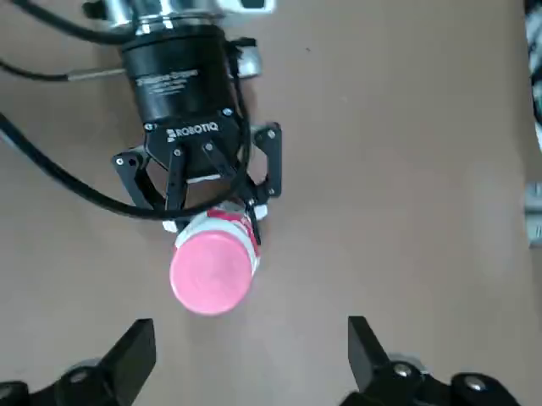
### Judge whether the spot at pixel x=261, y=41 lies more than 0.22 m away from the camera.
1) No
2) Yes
2)

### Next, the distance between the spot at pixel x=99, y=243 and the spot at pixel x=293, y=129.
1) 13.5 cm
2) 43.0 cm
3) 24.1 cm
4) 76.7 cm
3)

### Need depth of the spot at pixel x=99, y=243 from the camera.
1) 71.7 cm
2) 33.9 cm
2)

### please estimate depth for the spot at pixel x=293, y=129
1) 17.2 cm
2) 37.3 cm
2)

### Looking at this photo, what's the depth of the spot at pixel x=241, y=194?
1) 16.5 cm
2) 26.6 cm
2)

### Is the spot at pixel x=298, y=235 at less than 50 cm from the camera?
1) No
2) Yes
2)

